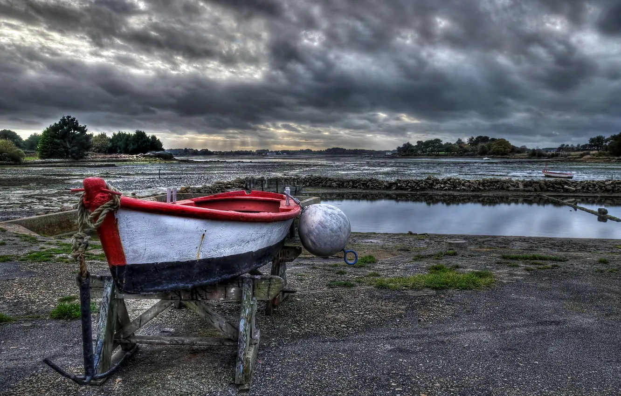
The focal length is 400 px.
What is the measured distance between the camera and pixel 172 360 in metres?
4.33

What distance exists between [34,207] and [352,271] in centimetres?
1674

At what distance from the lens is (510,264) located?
921 cm

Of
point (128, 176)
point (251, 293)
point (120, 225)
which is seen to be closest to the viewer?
point (120, 225)

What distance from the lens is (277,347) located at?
183 inches

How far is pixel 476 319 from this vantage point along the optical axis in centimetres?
554

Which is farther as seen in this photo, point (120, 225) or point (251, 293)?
point (251, 293)

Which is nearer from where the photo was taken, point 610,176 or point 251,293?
point 251,293

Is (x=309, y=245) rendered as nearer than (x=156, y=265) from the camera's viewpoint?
No

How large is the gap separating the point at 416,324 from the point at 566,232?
50.1ft

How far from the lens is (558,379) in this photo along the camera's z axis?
396 cm

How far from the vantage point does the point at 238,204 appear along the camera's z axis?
7.24m

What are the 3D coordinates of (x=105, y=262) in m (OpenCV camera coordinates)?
(-4.49, 1.42, 8.79)

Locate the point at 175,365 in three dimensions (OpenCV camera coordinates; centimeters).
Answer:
(-142, 176, 421)

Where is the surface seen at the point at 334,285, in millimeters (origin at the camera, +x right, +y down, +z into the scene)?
(425, 1586, 7234)

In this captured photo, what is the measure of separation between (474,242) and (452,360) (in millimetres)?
10067

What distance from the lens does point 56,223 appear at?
44.2 ft

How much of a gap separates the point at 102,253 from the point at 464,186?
30054mm

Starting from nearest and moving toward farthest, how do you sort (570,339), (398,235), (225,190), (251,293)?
(251,293), (570,339), (398,235), (225,190)

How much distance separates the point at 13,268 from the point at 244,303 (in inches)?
256

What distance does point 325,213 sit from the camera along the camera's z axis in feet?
18.3

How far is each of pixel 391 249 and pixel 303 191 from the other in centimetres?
2075

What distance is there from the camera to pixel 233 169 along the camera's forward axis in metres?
74.2
